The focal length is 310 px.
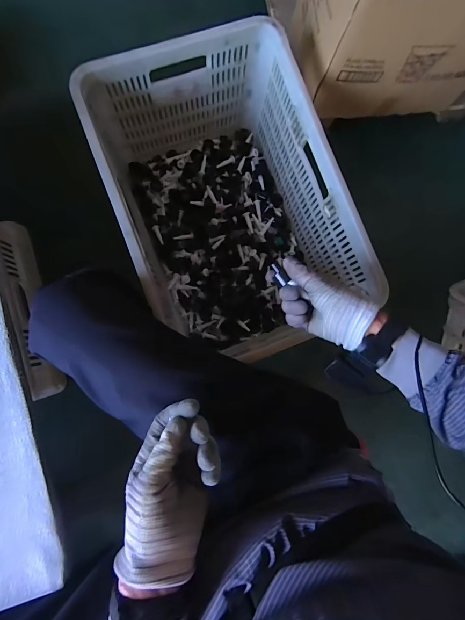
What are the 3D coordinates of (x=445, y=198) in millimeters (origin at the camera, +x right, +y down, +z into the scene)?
(756, -396, 1088)

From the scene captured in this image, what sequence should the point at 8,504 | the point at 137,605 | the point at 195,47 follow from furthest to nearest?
the point at 195,47 → the point at 8,504 → the point at 137,605

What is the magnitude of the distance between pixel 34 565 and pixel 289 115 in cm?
87.1

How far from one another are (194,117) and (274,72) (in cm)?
22.0

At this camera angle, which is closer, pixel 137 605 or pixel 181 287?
pixel 137 605

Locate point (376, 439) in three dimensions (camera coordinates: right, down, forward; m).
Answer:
(0.458, 0.412, 0.978)

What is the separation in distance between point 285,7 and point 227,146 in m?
0.359

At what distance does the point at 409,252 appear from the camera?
1.189 metres

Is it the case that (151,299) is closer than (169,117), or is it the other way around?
(151,299)

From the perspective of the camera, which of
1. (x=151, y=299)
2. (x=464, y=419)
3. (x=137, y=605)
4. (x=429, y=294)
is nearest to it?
(x=137, y=605)

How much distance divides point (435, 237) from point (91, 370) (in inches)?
48.90

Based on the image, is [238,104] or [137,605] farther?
[238,104]

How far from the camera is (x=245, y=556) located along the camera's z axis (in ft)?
0.955

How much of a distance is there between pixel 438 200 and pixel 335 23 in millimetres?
775

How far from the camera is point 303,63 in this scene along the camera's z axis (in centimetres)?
73.7

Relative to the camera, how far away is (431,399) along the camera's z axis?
1.126 feet

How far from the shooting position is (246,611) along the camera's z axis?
28.3 centimetres

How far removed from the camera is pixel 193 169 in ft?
2.800

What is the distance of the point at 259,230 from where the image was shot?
2.793 ft

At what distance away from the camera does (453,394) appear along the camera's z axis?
1.097 feet

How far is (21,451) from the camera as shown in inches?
15.82

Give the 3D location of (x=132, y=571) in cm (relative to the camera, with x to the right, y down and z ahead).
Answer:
(-8.3, 21.9, 25.7)

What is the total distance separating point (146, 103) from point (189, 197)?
23.0 centimetres
